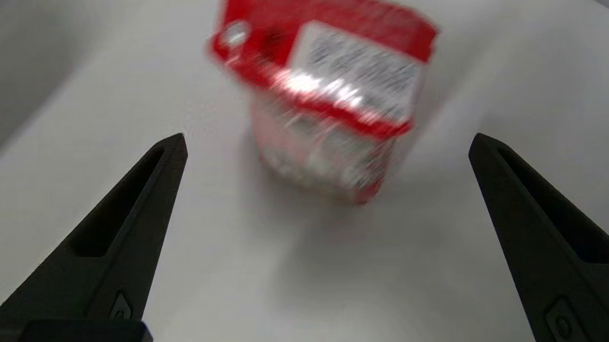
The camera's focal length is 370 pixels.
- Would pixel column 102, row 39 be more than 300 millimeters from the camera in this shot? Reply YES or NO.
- NO
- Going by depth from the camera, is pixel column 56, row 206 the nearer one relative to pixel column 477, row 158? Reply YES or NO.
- NO
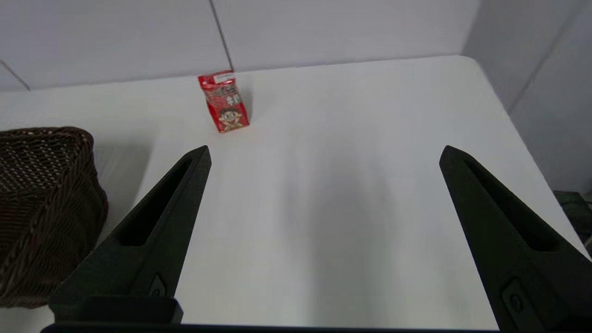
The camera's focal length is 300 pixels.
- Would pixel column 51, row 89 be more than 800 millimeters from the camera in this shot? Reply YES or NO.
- NO
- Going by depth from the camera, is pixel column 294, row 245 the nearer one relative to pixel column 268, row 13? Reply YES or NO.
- YES
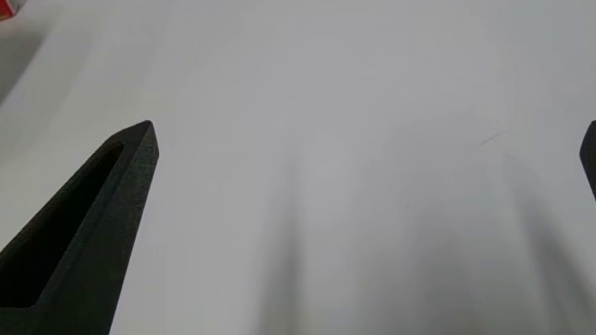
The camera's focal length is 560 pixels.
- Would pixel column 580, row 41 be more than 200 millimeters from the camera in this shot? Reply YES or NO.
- YES
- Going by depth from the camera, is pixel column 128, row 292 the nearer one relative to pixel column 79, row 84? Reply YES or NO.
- YES
